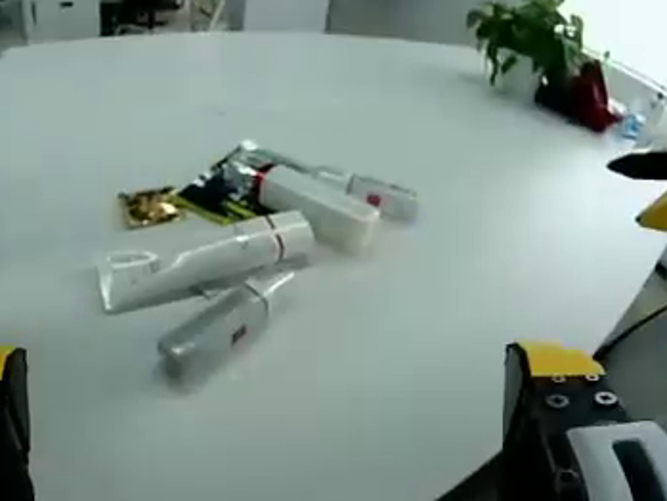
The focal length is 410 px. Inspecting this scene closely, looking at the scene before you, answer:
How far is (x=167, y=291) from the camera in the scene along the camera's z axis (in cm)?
31.4

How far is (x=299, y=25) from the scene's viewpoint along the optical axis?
281.0 centimetres

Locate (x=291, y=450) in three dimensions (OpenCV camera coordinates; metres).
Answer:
(-0.022, 0.131, 0.240)

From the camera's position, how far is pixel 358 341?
0.320m

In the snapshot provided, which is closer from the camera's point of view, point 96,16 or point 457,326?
point 457,326

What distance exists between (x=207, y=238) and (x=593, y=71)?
1149mm

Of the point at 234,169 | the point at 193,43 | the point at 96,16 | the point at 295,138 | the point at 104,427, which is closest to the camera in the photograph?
the point at 104,427

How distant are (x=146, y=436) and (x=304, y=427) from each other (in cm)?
10.2

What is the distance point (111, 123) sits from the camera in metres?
0.505

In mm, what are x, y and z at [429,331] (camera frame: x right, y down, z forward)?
(83, 72, 339)

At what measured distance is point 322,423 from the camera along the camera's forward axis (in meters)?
0.260

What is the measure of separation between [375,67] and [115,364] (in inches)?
37.63

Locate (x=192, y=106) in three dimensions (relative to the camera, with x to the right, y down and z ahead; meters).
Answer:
(-0.227, -0.230, 0.593)

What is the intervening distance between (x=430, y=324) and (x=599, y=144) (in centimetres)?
87.8

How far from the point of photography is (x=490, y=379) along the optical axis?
30.8 centimetres

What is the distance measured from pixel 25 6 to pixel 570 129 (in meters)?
2.108

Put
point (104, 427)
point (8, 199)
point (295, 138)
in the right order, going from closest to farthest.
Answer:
point (104, 427), point (8, 199), point (295, 138)

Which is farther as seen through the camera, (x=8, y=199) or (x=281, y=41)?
(x=281, y=41)

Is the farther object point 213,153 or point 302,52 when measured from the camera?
point 302,52

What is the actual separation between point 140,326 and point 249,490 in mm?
149

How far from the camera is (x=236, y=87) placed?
697mm

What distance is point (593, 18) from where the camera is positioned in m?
1.802

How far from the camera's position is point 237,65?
796mm
